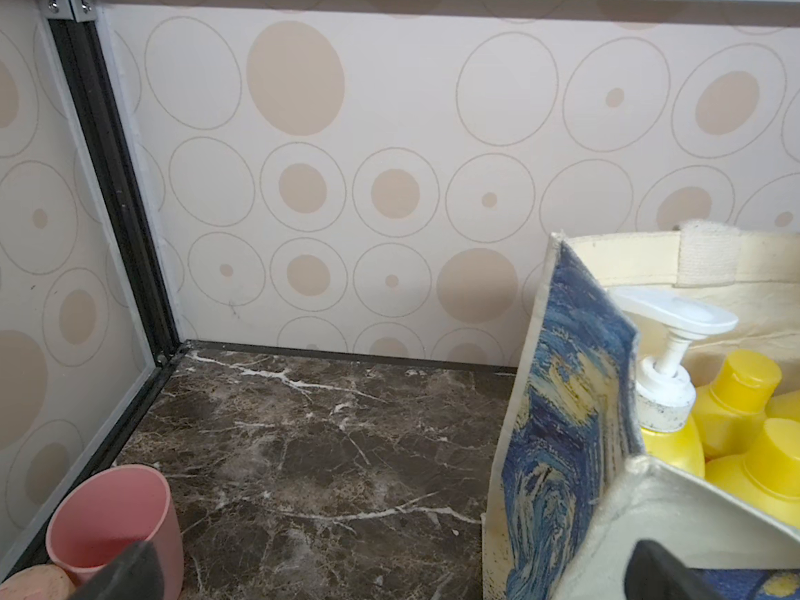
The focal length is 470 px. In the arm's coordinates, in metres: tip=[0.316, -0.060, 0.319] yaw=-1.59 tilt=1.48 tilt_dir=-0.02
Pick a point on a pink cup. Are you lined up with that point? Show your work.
Pink cup: pixel (118, 510)
Going straight down, the gripper lands: below the picture
Error right in the picture ≈ -0.203 m
Error up in the picture ≈ 0.175 m
Picture right, in the arm's axes = (cos(yaw), sin(yaw)) = (cos(-1.59), sin(-1.59)) = (-0.019, -1.000)
Picture up, in the arm's axes = (-sin(yaw), cos(yaw)) = (1.000, -0.019)
Move = error right × picture right + error up × picture up = -0.203 × (-0.019, -1.000) + 0.175 × (1.000, -0.019) = (0.179, 0.200) m
New position = tip + move = (0.316, -0.060) + (0.179, 0.200) = (0.495, 0.140) m
Length of the move = √(0.179² + 0.200²) = 0.268 m
Lined up (within 0.02 m)? 0.268 ≥ 0.02, so no
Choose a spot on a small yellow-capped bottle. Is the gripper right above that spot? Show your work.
Small yellow-capped bottle: pixel (731, 398)
Going straight down, the gripper lands: below the picture
Error right in the picture ≈ 0.201 m
Error up in the picture ≈ 0.147 m
Picture right, in the arm's axes = (cos(yaw), sin(yaw)) = (cos(-1.59), sin(-1.59)) = (-0.019, -1.000)
Picture up, in the arm's axes = (-sin(yaw), cos(yaw)) = (1.000, -0.019)
Move = error right × picture right + error up × picture up = 0.201 × (-0.019, -1.000) + 0.147 × (1.000, -0.019) = (0.143, -0.204) m
New position = tip + move = (0.316, -0.060) + (0.143, -0.204) = (0.459, -0.264) m
Length of the move = √(0.143² + (-0.204)²) = 0.249 m
Lined up (within 0.02 m)? 0.249 ≥ 0.02, so no
